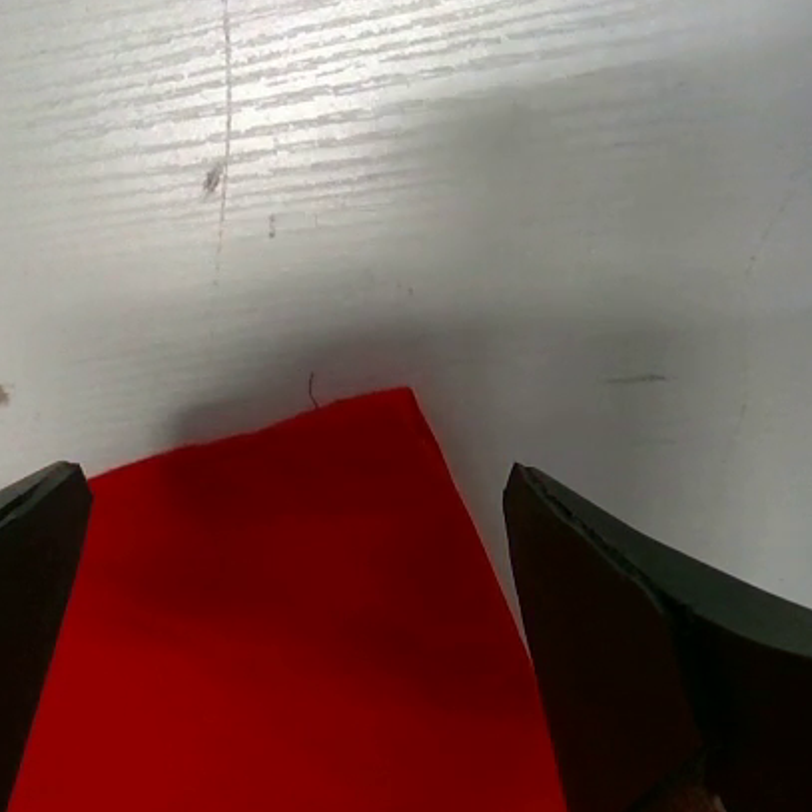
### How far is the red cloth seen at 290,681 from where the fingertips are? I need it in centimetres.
around 6.9 centimetres

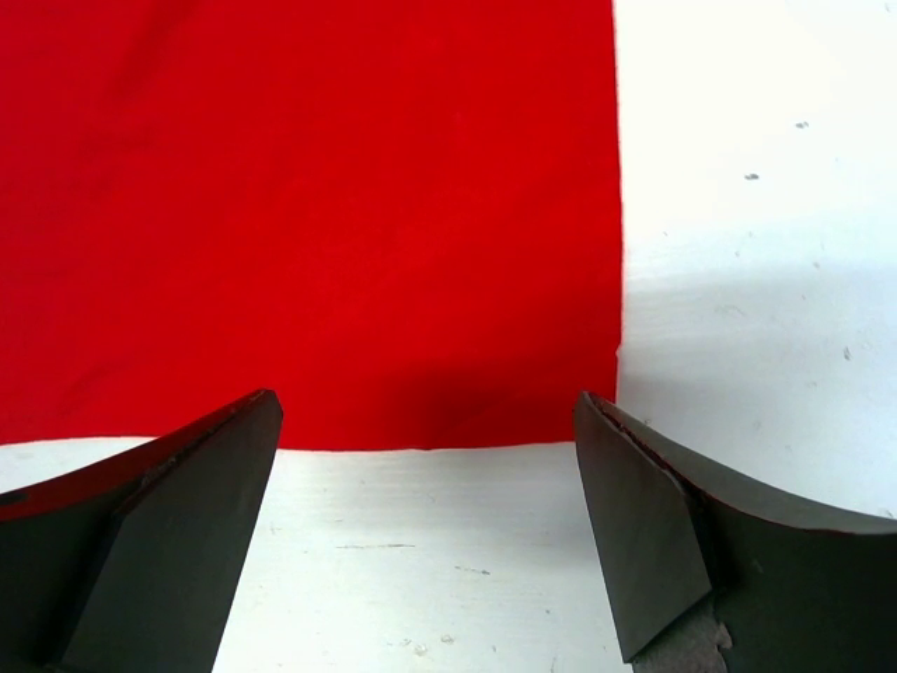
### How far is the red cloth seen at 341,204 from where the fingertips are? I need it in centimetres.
around 11.0 centimetres

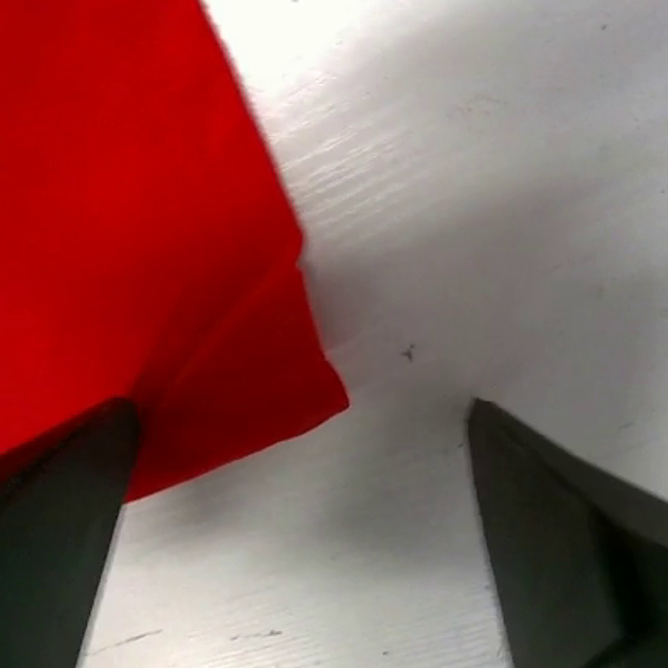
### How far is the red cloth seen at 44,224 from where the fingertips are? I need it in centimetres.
around 6.9 centimetres

